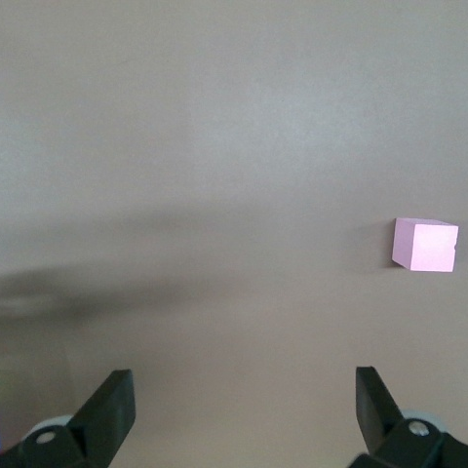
Question: Looking at the wrist camera feed, what's the up/down separation between the pink block @ (x=423, y=248) and the gripper's pointing line (cm)?
Answer: up by 0.6cm

Question: What forward distance along the gripper's pointing direction separates the fingertips from the pink block @ (x=423, y=248) (cm)?
Answer: 32.6cm

Question: How far apart sideways are the gripper tips and the pink block @ (x=423, y=248), and in what direction (cm)?
Answer: right by 21.1cm

